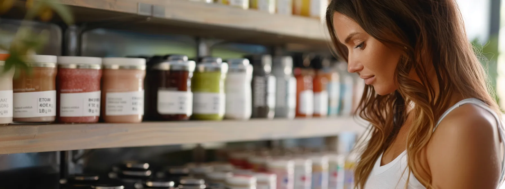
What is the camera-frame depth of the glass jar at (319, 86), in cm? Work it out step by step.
Edge pixels: (318, 56), (320, 117)
Actual size across the line of sight ≈ 23.8 cm
Apparent size = √((320 - 318)² + (117 - 56)²) = 61 px
Focal length ≈ 410 px
Distance = focal length × actual size / apparent size = 410 × 23.8 / 61 = 160.0 cm
